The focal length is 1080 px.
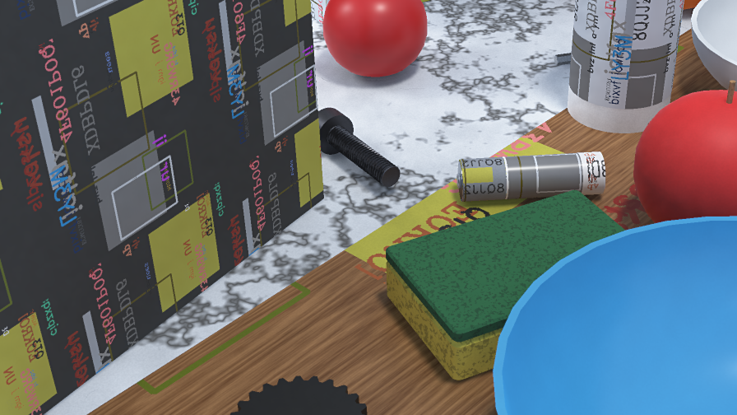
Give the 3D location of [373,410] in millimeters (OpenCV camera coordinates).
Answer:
(2, 78, 418)

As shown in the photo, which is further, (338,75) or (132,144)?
(338,75)

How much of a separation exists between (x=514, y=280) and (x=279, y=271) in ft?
0.38

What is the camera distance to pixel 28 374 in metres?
0.41

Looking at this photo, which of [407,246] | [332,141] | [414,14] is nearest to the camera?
[407,246]

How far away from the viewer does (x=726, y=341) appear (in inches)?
16.64

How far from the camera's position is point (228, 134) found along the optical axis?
46.4 centimetres

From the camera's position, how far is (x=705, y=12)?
0.63 meters

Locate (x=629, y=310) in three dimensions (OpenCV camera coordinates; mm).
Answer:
(102, 40, 420)

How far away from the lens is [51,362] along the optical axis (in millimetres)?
417

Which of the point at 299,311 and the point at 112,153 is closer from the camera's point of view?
the point at 112,153

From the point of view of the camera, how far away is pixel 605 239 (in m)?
0.41

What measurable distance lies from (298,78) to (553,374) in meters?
0.19

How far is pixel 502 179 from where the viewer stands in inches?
20.59

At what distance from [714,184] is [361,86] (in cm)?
24.9

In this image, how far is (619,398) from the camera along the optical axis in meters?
0.40

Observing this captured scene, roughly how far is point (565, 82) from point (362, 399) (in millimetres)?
288

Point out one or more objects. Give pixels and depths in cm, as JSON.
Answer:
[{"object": "battery", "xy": [530, 176], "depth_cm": 52.3}, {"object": "bolt", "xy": [353, 147], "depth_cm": 55.4}]
